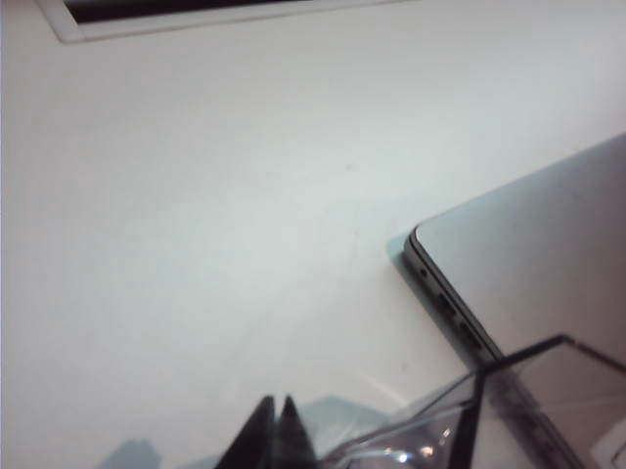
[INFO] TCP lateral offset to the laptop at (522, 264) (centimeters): right by 12
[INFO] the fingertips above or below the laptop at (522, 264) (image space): below
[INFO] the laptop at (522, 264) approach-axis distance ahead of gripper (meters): 0.14
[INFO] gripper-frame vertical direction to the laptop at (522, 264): down
